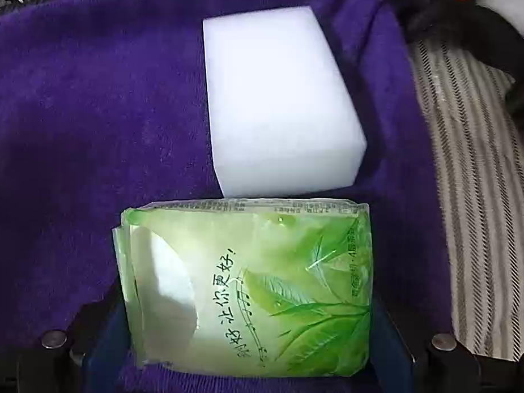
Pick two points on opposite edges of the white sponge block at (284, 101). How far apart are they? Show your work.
Real size ~ 4.9 cm
Opposite edges: (209, 111), (348, 94)
Size in pixels = sqrt((348 - 209)**2 + (111 - 94)**2) = 140 px
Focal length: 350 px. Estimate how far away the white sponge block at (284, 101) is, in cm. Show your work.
Depth = focal length * real size / size in pixels = 350 * 4.9 / 140 = 12.3 cm
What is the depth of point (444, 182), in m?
0.143
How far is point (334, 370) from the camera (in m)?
0.089
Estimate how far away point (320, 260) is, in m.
0.092
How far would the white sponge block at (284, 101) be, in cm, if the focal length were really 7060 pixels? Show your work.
Depth = focal length * real size / size in pixels = 7060 * 4.9 / 140 = 247.1 cm
